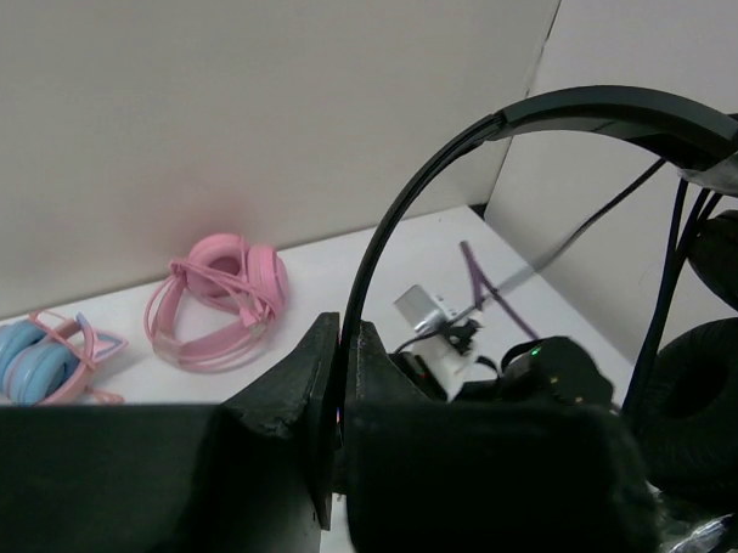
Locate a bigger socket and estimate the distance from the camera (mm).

The camera can't see the bigger socket from here.

Find out if the spot at x=119, y=355 is farther than 1600 mm from the camera
Reply YES or NO.

NO

What is the Euclidean distance between the spot at x=682, y=535 and the headband at x=585, y=105? Roughly is fine. Tell me briefly.

Just about 125 mm.

